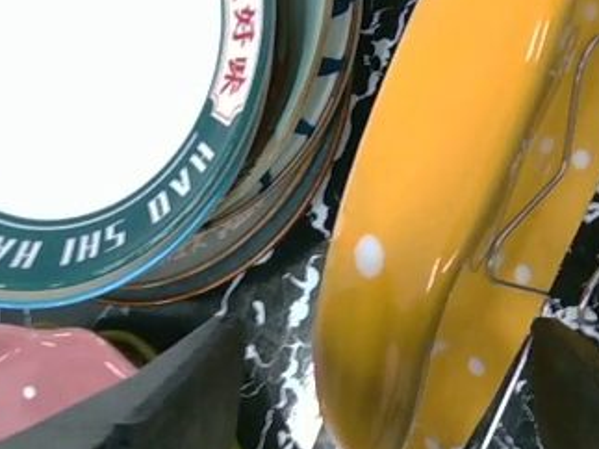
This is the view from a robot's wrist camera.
Estimate the camera's range to the point at (319, 78). Answer in a sentence. -> That's 27.8 centimeters.
Camera-wise, the point at (8, 253) or the point at (338, 420), which is closer? Answer in a sentence. -> It's the point at (338, 420).
For my depth test, please say which of the point at (13, 279) and the point at (344, 362) is the farther object. Tell me briefly. -> The point at (13, 279).
Say how far the point at (338, 420) is from the point at (481, 431). Tell me briefly. -> About 18.6 centimeters.
Between the point at (319, 78) and the point at (13, 279), how far is it? Answer in a sentence. -> I get 13.7 centimeters.
Give the 3D distance separating the point at (514, 71) and the point at (344, 362). Tell me briefly. -> Approximately 5.7 centimeters.
Can you tell how far the point at (514, 71) is from the camera? Answer in a sentence. -> The camera is 10.8 centimeters from the point at (514, 71).
